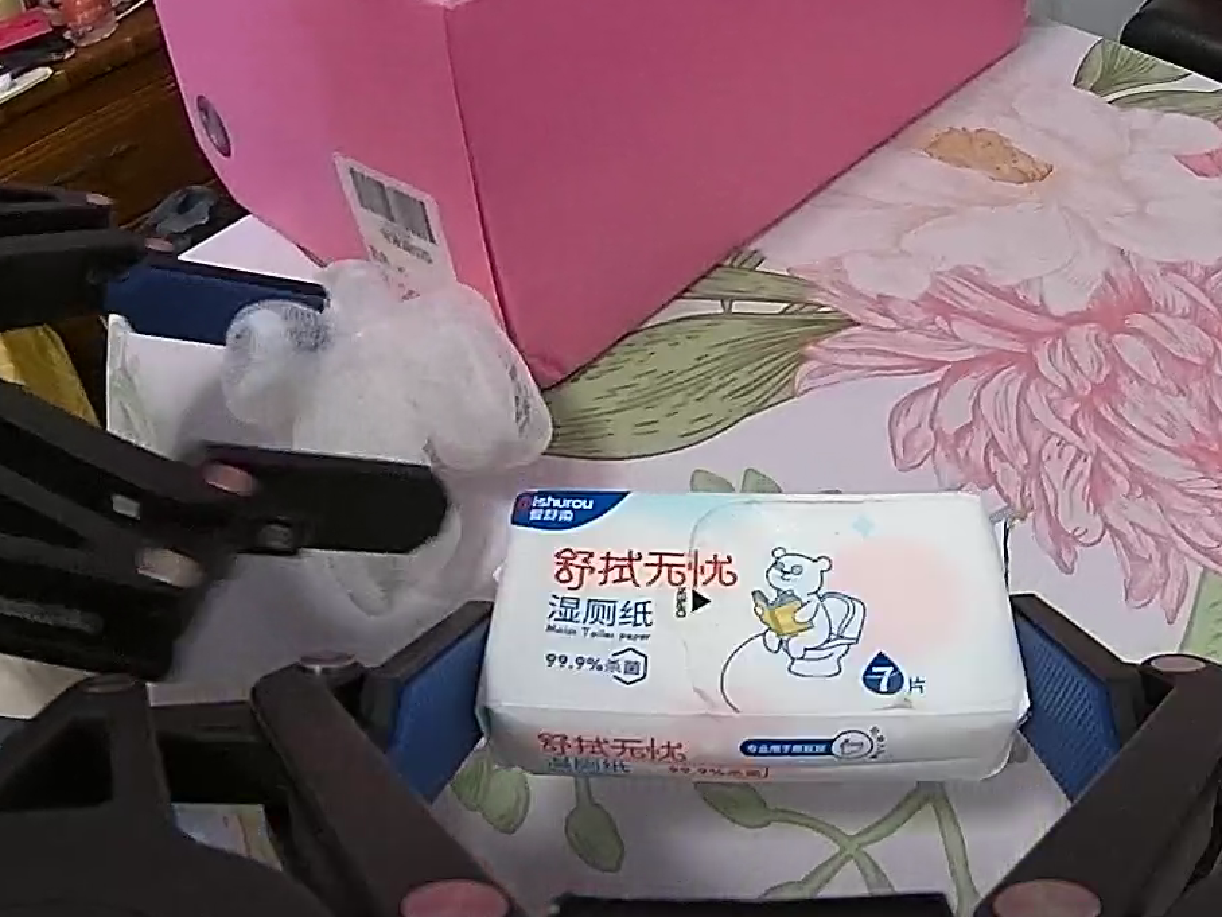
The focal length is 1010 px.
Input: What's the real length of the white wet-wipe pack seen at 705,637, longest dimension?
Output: It's about 70 mm long.
